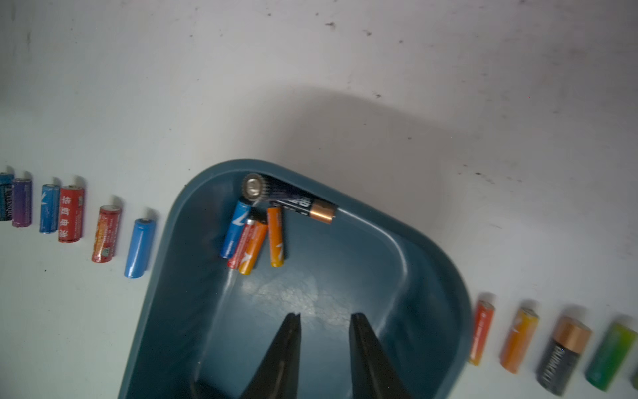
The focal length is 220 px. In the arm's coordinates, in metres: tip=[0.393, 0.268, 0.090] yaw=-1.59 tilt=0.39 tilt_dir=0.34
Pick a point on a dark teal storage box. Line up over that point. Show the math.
Dark teal storage box: at (362, 263)
Where the gripper would land: (334, 258)
Offset right in the picture ≈ 0.021 m
Offset up in the picture ≈ -0.004 m
Picture right, in the arm's axes = (cos(yaw), sin(yaw)) = (cos(-1.59), sin(-1.59)) = (-0.019, -1.000)
Picture up, in the arm's axes = (-sin(yaw), cos(yaw)) = (1.000, -0.019)
Move = offset right * picture right + offset up * picture up = 0.021 * (-0.019, -1.000) + (-0.004) * (1.000, -0.019) = (-0.004, -0.021) m
New position = tip + move = (0.393, 0.268) + (-0.004, -0.021) = (0.389, 0.247) m
Length of the move = sqrt((-0.004)^2 + (-0.021)^2) = 0.021 m
Lined up already (within 0.02 m)? 0.021 >= 0.02, so no
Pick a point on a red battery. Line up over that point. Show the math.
Red battery: at (71, 193)
Where the gripper would land: (334, 258)
Offset right in the picture ≈ -0.230 m
Offset up in the picture ≈ 0.043 m
Picture right, in the arm's axes = (cos(yaw), sin(yaw)) = (cos(-1.59), sin(-1.59)) = (-0.019, -1.000)
Picture up, in the arm's axes = (-sin(yaw), cos(yaw)) = (1.000, -0.019)
Move = offset right * picture right + offset up * picture up = -0.230 * (-0.019, -1.000) + 0.043 * (1.000, -0.019) = (0.047, 0.229) m
New position = tip + move = (0.393, 0.268) + (0.047, 0.229) = (0.440, 0.497) m
Length of the move = sqrt(0.047^2 + 0.229^2) = 0.234 m
Lined up already (within 0.02 m)? 0.234 >= 0.02, so no
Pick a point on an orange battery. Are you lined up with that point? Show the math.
Orange battery: at (526, 320)
Where the gripper would land: (334, 258)
Offset right in the picture ≈ 0.133 m
Offset up in the picture ≈ -0.032 m
Picture right, in the arm's axes = (cos(yaw), sin(yaw)) = (cos(-1.59), sin(-1.59)) = (-0.019, -1.000)
Picture up, in the arm's axes = (-sin(yaw), cos(yaw)) = (1.000, -0.019)
Move = offset right * picture right + offset up * picture up = 0.133 * (-0.019, -1.000) + (-0.032) * (1.000, -0.019) = (-0.035, -0.132) m
New position = tip + move = (0.393, 0.268) + (-0.035, -0.132) = (0.358, 0.136) m
Length of the move = sqrt((-0.035)^2 + (-0.132)^2) = 0.137 m
Lined up (within 0.02 m)? 0.137 >= 0.02, so no
